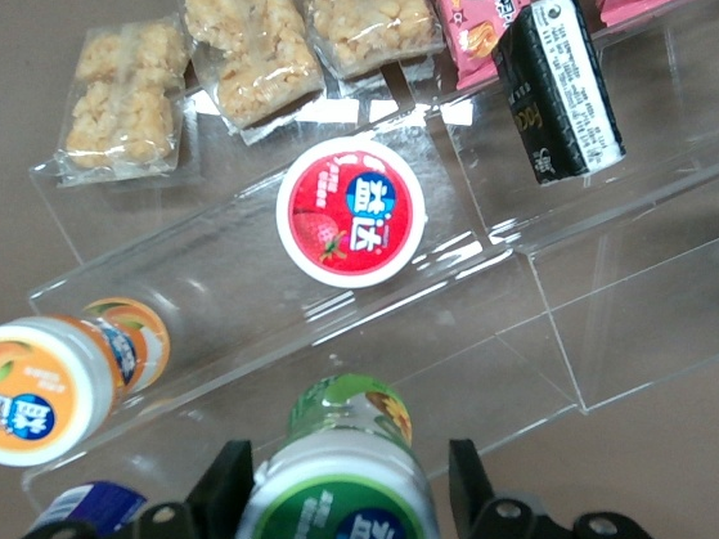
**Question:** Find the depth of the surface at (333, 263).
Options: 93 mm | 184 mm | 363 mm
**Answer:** 184 mm

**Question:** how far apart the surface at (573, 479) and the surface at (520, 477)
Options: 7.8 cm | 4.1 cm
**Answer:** 4.1 cm

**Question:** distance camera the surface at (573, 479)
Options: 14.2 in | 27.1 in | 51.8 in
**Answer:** 14.2 in

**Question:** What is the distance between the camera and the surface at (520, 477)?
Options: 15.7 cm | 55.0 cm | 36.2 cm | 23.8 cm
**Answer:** 36.2 cm

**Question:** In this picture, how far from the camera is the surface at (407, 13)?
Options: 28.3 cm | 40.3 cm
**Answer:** 28.3 cm

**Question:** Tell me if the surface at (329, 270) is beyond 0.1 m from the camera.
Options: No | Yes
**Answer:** Yes

